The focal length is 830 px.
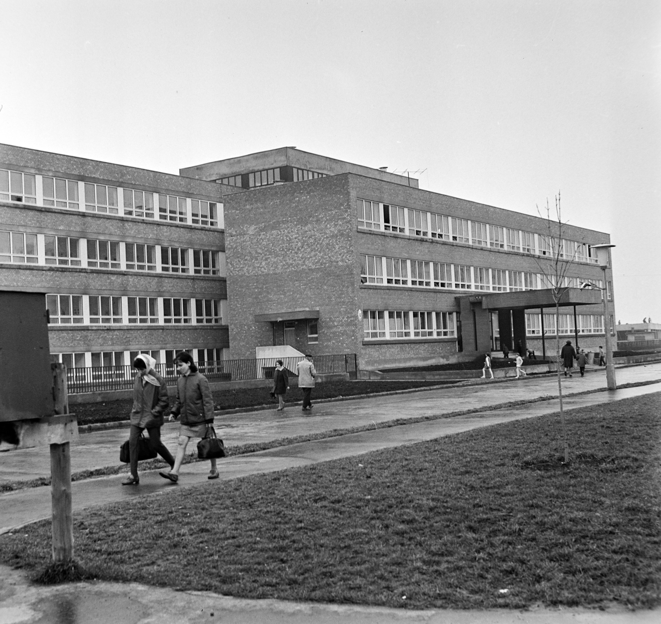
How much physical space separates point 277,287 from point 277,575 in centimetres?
4678

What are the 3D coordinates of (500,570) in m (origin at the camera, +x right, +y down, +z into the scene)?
(1.23, 1.88, 6.01)

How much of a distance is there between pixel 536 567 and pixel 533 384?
1201 inches

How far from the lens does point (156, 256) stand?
52.9 meters

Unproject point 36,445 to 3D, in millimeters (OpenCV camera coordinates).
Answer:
(-2207, 1002, 6246)

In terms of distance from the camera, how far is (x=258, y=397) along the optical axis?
32.2 metres

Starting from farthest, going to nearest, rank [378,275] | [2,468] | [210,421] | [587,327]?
1. [587,327]
2. [378,275]
3. [2,468]
4. [210,421]

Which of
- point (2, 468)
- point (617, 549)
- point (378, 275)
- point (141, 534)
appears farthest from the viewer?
point (378, 275)

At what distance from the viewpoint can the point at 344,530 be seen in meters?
7.40

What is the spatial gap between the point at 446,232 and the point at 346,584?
5458 centimetres

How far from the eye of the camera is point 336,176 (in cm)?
5138

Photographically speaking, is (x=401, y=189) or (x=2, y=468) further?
(x=401, y=189)

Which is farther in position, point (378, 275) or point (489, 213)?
point (489, 213)

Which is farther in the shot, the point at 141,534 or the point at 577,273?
the point at 577,273

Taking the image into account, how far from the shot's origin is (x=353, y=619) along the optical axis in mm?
5332

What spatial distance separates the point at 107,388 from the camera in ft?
113

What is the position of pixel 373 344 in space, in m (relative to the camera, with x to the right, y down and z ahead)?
(2.61, 2.00, 50.62)

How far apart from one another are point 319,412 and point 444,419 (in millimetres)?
5805

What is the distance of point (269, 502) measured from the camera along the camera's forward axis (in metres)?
8.88

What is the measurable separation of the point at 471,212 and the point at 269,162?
2143 centimetres

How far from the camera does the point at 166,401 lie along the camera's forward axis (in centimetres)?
1185

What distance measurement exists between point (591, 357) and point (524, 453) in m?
57.3

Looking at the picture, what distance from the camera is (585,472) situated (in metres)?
9.37
